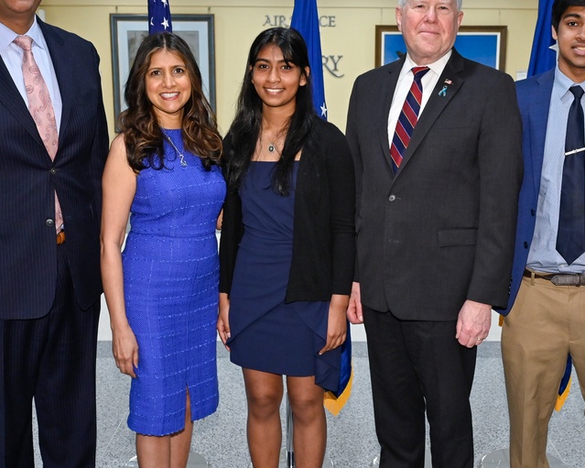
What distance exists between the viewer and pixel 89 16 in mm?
9430

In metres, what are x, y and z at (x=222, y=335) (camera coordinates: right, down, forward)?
(-0.25, 0.36, 2.63)

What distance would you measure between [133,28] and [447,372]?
26.3 feet

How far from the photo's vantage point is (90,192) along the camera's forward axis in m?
2.39

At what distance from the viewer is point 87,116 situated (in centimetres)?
234

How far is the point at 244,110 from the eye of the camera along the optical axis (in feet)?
8.26

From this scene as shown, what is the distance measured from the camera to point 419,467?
2703 mm

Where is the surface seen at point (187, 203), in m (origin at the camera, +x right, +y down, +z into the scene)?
(-0.33, -0.09, 2.33)

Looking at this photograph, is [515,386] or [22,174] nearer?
[22,174]

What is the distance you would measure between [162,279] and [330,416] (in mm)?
1879

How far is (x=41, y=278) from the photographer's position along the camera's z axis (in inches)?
88.6

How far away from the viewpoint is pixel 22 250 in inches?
87.3

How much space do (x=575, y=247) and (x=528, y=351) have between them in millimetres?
379

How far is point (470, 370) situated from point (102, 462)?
1.76 m

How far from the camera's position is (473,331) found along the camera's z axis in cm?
233

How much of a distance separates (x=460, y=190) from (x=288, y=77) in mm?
641

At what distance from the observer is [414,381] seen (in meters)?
2.59

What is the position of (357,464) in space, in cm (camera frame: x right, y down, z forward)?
(29, 102, 333)

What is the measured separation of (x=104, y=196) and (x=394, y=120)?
94 cm
